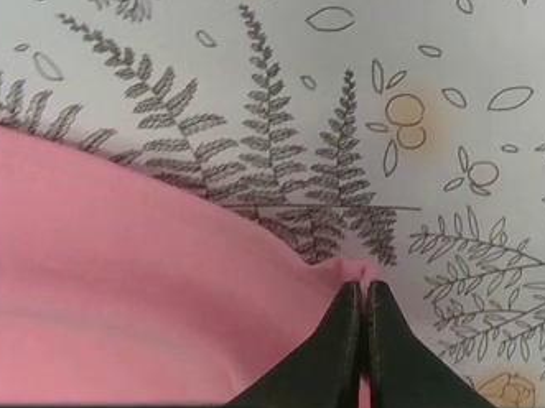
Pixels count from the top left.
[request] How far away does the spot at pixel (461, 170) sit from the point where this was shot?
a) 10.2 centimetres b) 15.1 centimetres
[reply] b
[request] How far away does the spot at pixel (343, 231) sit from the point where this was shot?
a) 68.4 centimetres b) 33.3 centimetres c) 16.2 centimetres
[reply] c
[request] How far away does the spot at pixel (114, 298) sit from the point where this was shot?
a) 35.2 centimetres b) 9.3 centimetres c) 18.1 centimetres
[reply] c
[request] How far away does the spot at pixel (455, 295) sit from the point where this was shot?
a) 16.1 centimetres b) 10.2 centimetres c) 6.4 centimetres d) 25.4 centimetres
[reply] a
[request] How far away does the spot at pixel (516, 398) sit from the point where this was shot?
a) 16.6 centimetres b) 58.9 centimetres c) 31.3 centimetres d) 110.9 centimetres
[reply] a
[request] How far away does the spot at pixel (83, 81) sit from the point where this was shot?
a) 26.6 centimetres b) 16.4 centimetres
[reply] b
